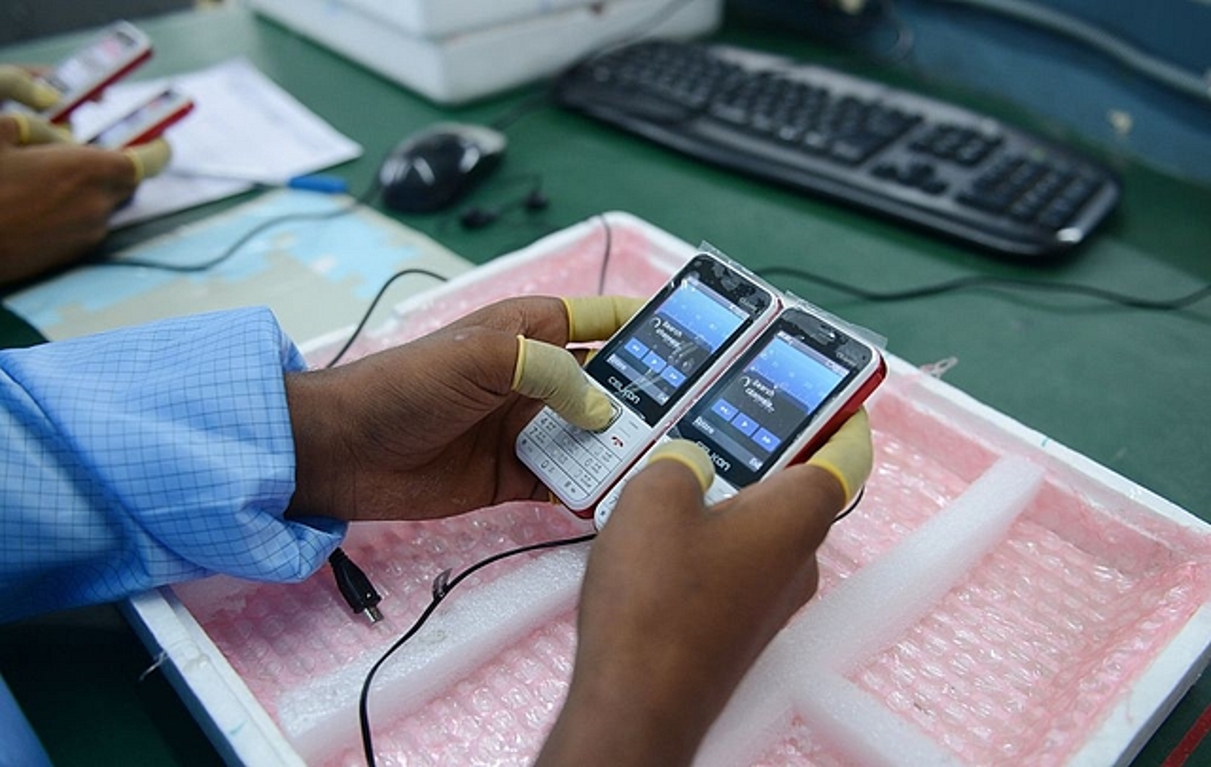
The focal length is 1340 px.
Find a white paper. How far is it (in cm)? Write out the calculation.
Pixel: (224, 139)
Edges: (84, 139), (360, 146)
Apparent span = sqrt((360 - 84)**2 + (146 - 139)**2) = 276 px
Real span ~ 19.6 cm
Distance = focal length * real span / apparent span = 1340 * 19.6 / 276 = 95.2 cm
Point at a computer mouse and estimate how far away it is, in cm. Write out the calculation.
Pixel: (439, 165)
Edges: (383, 192), (502, 135)
Apparent span = sqrt((502 - 383)**2 + (192 - 135)**2) = 132 px
Real span ~ 8.5 cm
Distance = focal length * real span / apparent span = 1340 * 8.5 / 132 = 86.3 cm
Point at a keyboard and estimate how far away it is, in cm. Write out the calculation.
Pixel: (850, 142)
Edges: (574, 67), (1107, 211)
Apparent span = sqrt((1107 - 574)**2 + (211 - 67)**2) = 552 px
Real span ~ 36.0 cm
Distance = focal length * real span / apparent span = 1340 * 36.0 / 552 = 87.4 cm
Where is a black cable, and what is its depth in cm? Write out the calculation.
Pixel: (375, 305)
Edges: (324, 366), (428, 269)
Apparent span = sqrt((428 - 324)**2 + (366 - 269)**2) = 142 px
Real span ~ 7.7 cm
Distance = focal length * real span / apparent span = 1340 * 7.7 / 142 = 72.7 cm
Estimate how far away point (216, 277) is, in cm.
81.2
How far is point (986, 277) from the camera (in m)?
0.793
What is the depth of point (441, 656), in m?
0.577
